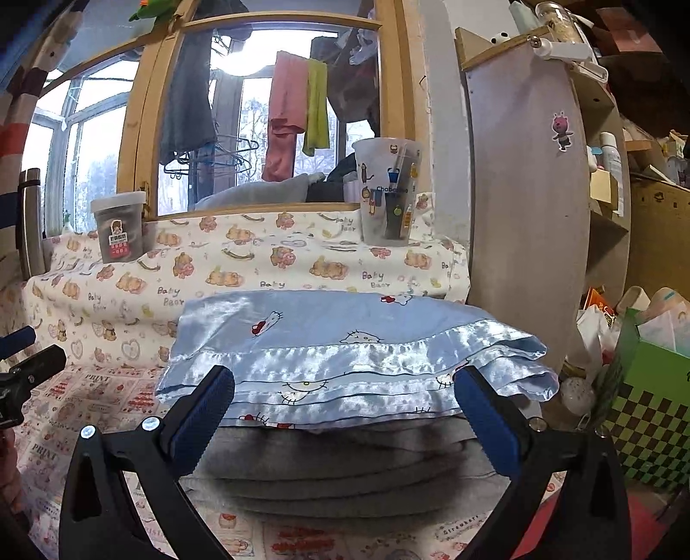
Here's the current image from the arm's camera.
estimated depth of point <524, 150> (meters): 0.252
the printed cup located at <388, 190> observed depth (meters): 0.348
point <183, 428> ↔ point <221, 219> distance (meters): 0.393
